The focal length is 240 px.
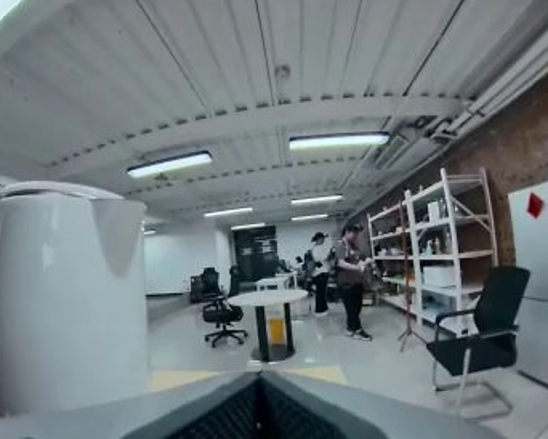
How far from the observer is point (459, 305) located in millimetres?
2240

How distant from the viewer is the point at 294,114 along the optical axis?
2686 mm

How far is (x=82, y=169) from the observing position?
2856mm

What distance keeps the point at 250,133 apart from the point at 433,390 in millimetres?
3489

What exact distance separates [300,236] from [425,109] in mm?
3974

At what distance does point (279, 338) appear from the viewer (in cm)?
319.5

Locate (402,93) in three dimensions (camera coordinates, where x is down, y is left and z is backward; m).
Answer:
(-1.497, -1.503, -2.555)

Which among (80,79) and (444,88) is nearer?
(80,79)

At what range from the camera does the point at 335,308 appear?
4.74 m

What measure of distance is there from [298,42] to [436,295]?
4053 mm

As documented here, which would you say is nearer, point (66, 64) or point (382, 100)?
point (66, 64)

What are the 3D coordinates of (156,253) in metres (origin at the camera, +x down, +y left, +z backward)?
(0.813, 2.925, -5.560)

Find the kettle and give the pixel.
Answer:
(68, 300)

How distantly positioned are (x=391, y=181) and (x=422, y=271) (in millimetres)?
2357

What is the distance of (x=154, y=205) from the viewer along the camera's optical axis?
5.34m

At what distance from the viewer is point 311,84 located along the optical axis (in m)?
2.38

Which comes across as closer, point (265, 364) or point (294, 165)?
point (265, 364)

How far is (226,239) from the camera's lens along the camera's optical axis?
19.111 ft
